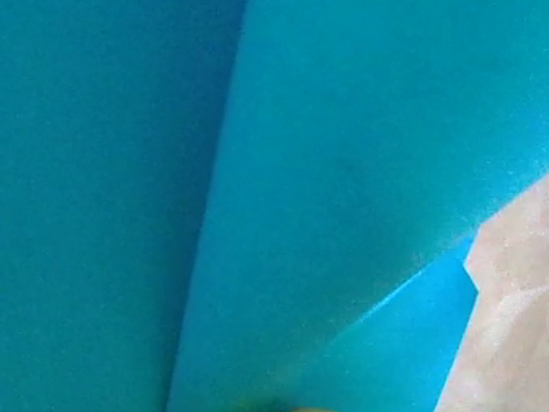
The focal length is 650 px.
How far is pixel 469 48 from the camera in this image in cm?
7.6

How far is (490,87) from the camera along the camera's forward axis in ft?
0.27

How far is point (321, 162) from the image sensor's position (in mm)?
70

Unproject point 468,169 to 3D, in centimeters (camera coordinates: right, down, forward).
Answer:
(2.6, -0.5, 8.6)

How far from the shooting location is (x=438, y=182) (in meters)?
0.08

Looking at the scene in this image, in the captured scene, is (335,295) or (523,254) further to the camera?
(523,254)

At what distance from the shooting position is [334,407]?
0.10 m

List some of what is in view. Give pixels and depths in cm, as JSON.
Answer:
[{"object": "teal paper", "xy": [7, 133], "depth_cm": 5.0}]

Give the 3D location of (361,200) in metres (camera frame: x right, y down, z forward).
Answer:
(0.010, -0.001, 0.076)

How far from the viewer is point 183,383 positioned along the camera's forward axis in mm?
75

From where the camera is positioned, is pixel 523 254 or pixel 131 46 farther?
pixel 523 254

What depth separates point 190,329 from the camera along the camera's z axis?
0.233ft

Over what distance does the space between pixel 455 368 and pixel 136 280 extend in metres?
0.08

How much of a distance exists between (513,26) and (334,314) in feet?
0.14

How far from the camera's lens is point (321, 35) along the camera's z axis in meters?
0.06

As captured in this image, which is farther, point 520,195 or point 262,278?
point 520,195

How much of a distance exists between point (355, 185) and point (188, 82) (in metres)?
0.03
